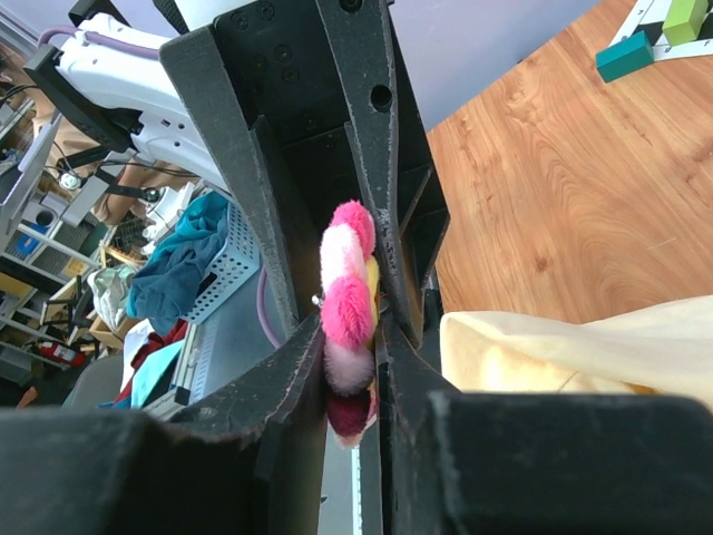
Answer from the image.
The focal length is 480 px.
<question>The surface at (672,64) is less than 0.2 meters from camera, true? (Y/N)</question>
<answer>N</answer>
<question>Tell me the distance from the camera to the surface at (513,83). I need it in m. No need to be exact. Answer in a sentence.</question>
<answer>From where the picture was taken, the surface at (513,83) is about 0.64 meters away.</answer>
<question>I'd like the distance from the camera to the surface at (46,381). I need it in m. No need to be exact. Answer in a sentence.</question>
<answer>Looking through the camera, the surface at (46,381) is about 4.15 meters away.</answer>
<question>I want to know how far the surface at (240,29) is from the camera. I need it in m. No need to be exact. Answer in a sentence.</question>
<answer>The range from the camera to the surface at (240,29) is 0.17 meters.</answer>
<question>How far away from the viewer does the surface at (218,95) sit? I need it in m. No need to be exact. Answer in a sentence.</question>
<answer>From the viewpoint of this photo, the surface at (218,95) is 0.16 meters away.</answer>
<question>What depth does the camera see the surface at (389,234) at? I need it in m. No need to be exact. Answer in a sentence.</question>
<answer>The distance between the lens and the surface at (389,234) is 0.15 meters.</answer>
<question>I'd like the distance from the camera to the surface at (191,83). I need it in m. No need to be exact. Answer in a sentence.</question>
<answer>In this image, the depth of the surface at (191,83) is roughly 0.17 meters.</answer>
